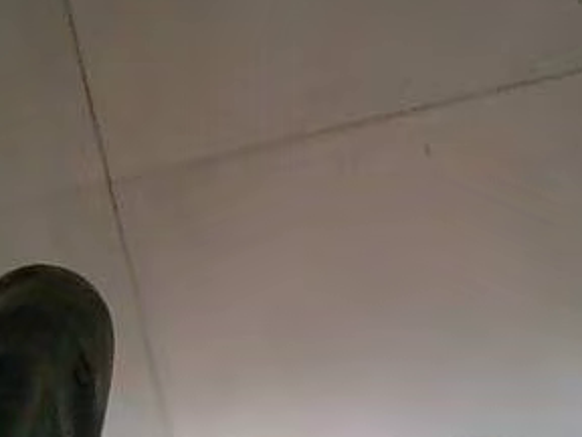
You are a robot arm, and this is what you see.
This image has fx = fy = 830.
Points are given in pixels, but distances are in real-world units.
How far is it from the spot at column 564, row 73 over to the spot at column 348, row 409? Roughly is fine. 313 millimeters
From where this photo was taken, how far away is the spot at column 564, row 73? Roughly is fine. 647 millimeters
Work out how far the spot at column 348, row 409 is from the camera's viewpoint. Roughly is fine. 641 millimeters
Tell me the distance from the viewpoint to the spot at column 239, row 264. Roughly is fine. 656 millimeters
If you stretched a string from the spot at column 354, row 73 straight to the spot at column 429, row 361, how long would it be? Roughly is fine. 234 millimeters
What depth would a depth sensor at the camera report for the spot at column 354, row 73? Roughly is fine. 659 millimeters
Need depth of the spot at column 332, row 330 from the camera. Roughly is fine. 647 millimeters
